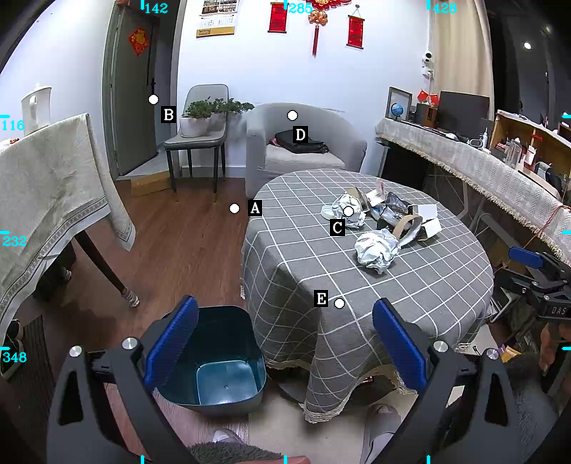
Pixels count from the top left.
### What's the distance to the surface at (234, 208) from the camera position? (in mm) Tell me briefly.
I'd say 1408 mm.

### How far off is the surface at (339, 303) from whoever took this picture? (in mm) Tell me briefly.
Its depth is about 211 mm.

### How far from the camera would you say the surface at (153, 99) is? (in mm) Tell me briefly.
Looks like 2053 mm.

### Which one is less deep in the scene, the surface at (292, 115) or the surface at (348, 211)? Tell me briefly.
The nearer one is the surface at (348, 211).

